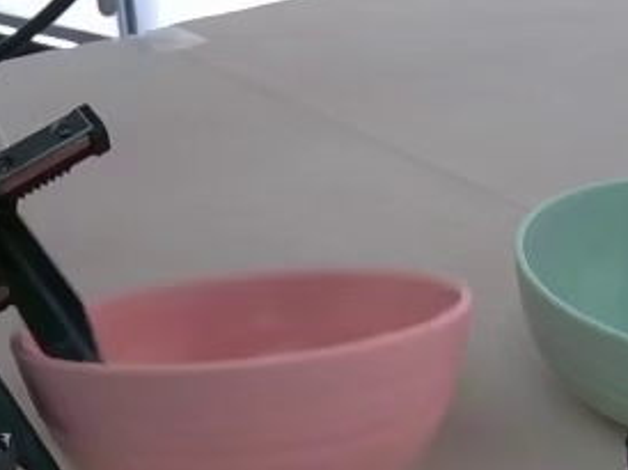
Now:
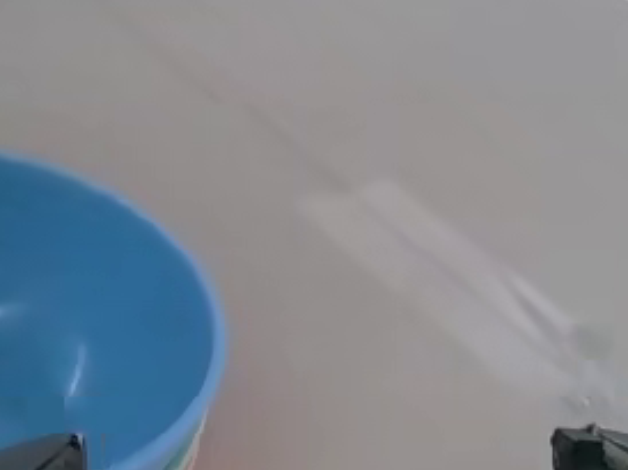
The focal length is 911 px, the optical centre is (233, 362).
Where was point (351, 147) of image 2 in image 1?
hidden
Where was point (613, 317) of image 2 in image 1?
out of view
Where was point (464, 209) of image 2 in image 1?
out of view
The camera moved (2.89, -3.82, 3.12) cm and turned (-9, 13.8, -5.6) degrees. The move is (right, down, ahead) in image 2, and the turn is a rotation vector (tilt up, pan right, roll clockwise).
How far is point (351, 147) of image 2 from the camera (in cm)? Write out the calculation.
Match in image 1: hidden, so can't triangulate
Estimated depth ≈ 44.3 cm
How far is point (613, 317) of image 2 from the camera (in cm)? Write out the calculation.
Match in image 1: out of view, so can't triangulate
Estimated depth ≈ 38.1 cm
